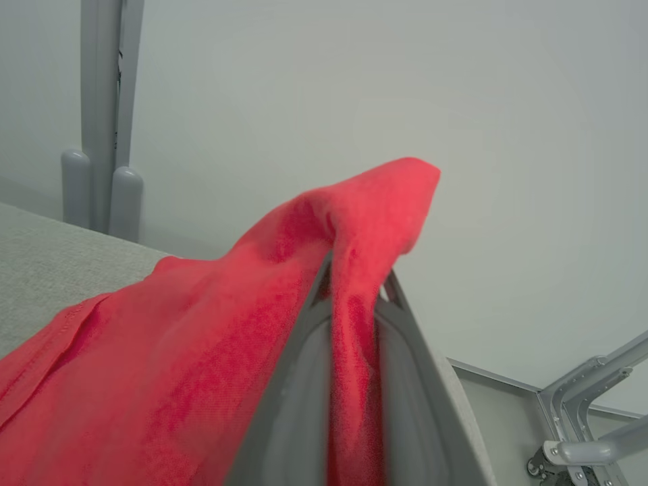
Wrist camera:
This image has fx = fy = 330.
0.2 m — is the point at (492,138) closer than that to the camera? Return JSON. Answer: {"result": false}
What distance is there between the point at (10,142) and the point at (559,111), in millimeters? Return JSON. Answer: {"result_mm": 771}
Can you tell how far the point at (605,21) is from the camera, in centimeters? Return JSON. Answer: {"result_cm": 34.0}
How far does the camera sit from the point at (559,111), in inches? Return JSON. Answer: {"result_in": 16.1}
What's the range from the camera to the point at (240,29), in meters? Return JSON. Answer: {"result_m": 0.388}
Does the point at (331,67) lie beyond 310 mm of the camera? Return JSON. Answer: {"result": true}
